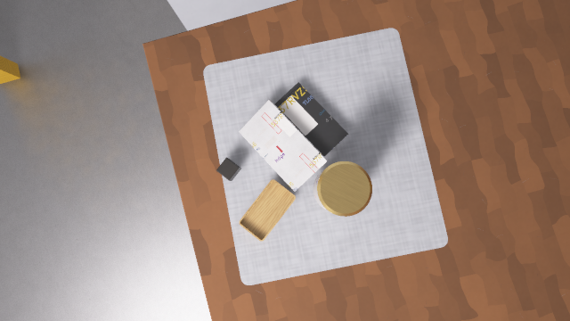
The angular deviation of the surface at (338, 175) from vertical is 90 degrees.
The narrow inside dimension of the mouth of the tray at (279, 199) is 46 mm.
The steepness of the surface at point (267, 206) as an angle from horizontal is 0 degrees.
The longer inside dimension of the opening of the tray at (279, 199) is 87 mm.
